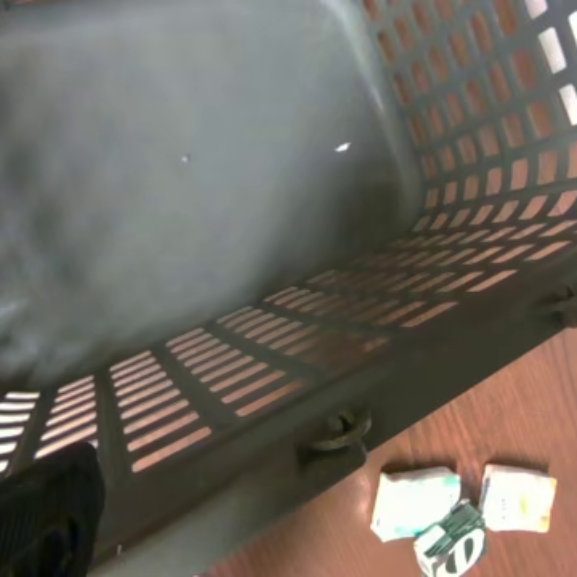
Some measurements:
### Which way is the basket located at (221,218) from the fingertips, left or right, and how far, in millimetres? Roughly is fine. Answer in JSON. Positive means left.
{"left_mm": 94}

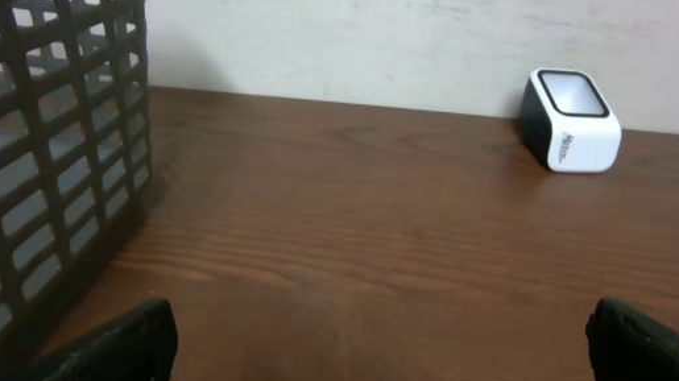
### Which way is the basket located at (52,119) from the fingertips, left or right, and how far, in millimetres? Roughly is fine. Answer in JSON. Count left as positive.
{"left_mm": 169}

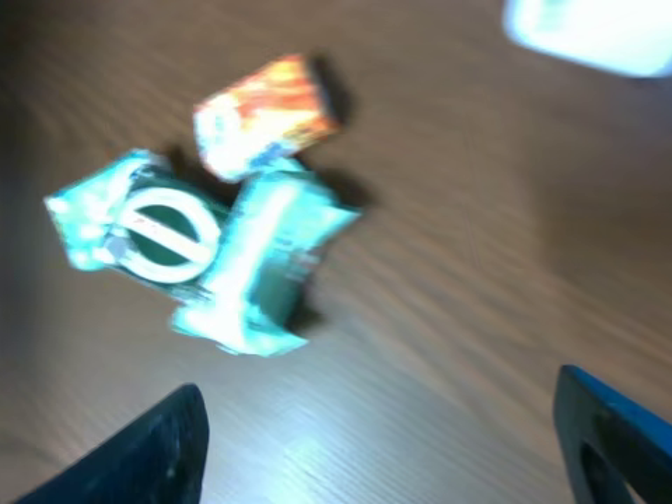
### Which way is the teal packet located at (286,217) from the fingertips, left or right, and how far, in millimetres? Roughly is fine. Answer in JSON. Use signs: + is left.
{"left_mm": 46}

